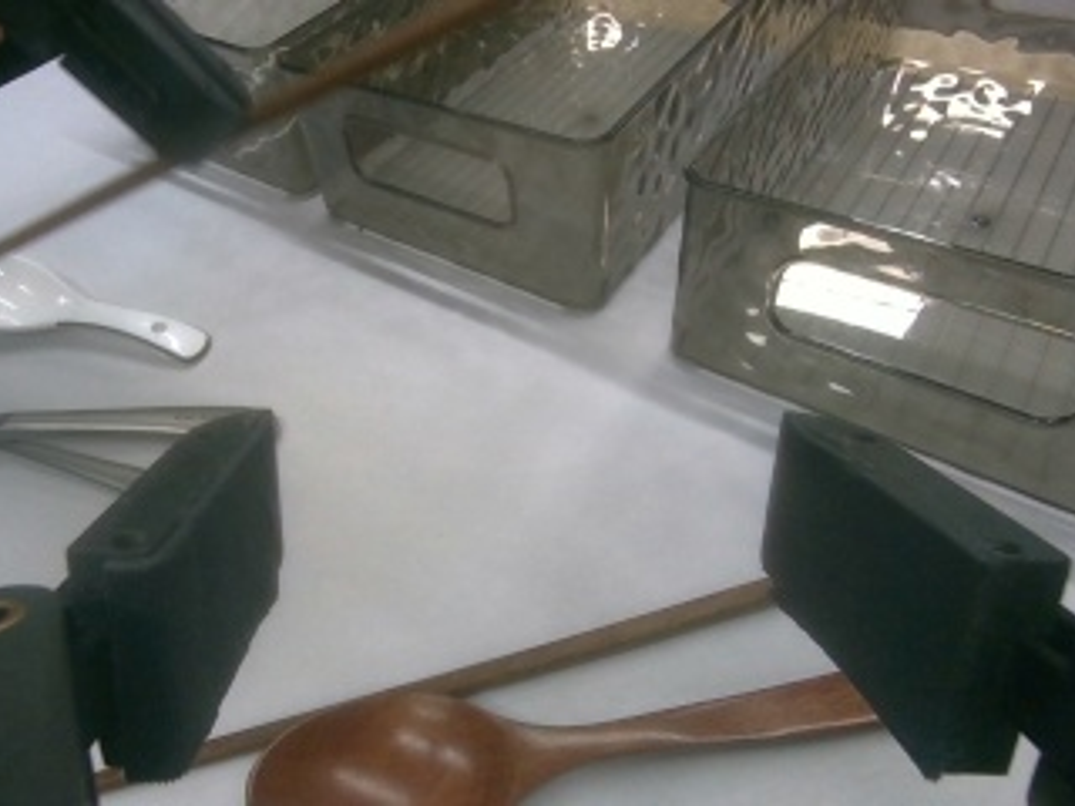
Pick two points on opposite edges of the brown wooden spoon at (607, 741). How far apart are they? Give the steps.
True size ≈ 14.6 cm
Edges: (261, 758), (848, 730)
Size in the image = √((848 - 261)² + (758 - 730)²) = 588 px
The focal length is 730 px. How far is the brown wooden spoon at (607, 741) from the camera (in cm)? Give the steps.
Distance = focal length × true size / size in the image = 730 × 14.6 / 588 = 18.1 cm
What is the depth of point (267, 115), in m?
0.20
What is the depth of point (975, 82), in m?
0.36
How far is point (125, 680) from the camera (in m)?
0.07
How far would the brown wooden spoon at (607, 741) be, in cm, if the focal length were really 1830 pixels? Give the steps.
Distance = focal length × true size / size in the image = 1830 × 14.6 / 588 = 45.4 cm
